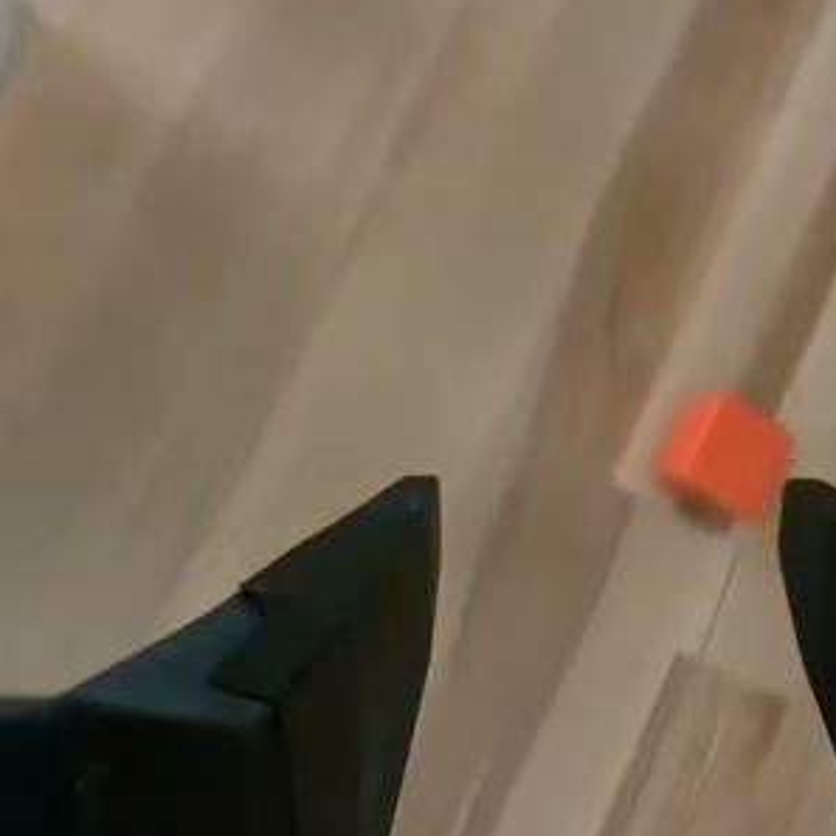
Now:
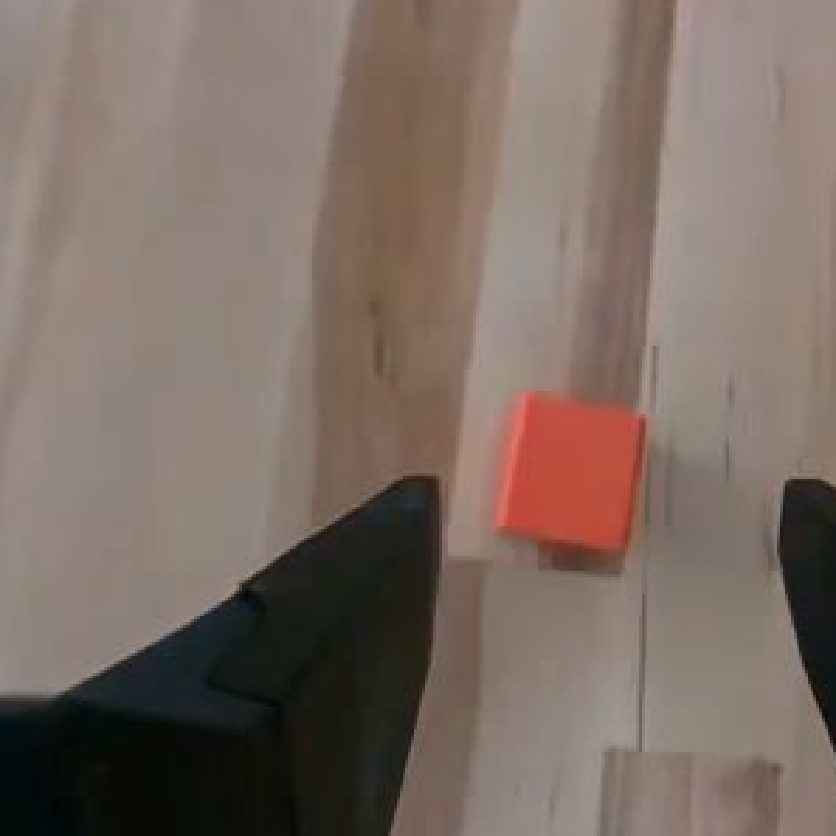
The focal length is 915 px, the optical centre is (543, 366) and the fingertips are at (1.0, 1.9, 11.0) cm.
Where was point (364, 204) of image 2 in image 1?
[630, 214]
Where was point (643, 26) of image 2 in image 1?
out of view
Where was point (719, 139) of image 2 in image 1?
out of view
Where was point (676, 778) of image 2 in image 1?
[716, 686]
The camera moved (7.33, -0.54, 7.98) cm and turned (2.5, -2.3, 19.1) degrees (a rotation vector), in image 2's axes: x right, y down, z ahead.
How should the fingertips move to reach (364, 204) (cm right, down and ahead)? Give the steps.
Match in image 1: (630, 214)
Lens distortion: small
Corrected for the turn = (630, 214) rotated by (-2.5, 2.3, -19.1) degrees = (618, 228)
Shift in x = 618 - 364 = 254 px
Pixels from centre = 618 - 543 = 75 px
Depth = (focal length · move right - pixels from centre · move ahead) / shift = (915 · 7.33 - 75 · 7.98) / 254 = (6706.95 - 598.5) / 254 = 6108.45 / 254 = 24.0 cm
Right of the camera = (x - centre x) · depth / focal length = (364 - 543) · 24.0 / 915 = -4.7 cm
Down from the camera = (y - centre y) · depth / focal length = (204 - 366) · 24.0 / 915 = -4.2 cm
Offset = (right, down, depth) - fingertips = (-4.7, -4.2, 24.0) - (1.0, 1.9, 11.0) = (-5.7, -6.1, 13.0) cm
Between the fingers? no
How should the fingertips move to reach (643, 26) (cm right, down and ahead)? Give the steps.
Match in image 1: out of view, so can't triangulate
Depth ≈ 25.5 cm
Right of the camera = (x - centre x) · depth / focal length = (643 - 543) · 25.5 / 915 = 2.8 cm
Down from the camera = (y - centre y) · depth / focal length = (26 - 366) · 25.5 / 915 = -9.5 cm
Offset = (right, down, depth) - fingertips = (2.8, -9.5, 25.5) - (1.0, 1.9, 11.0) = (1.8, -11.4, 14.5) cm
Between the fingers? no
